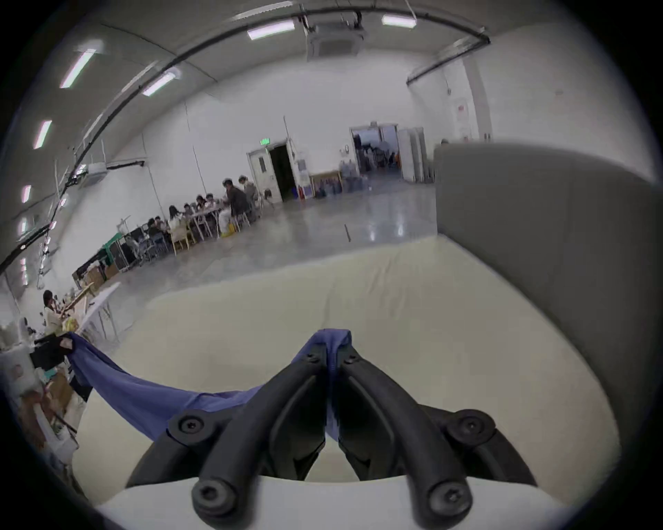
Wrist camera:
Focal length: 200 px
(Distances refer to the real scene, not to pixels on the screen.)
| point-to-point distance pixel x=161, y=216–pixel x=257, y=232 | 6.04 m |
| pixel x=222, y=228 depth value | 4.11 m |
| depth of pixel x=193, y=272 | 2.75 m |
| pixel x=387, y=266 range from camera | 0.82 m |
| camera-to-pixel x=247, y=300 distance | 0.81 m |
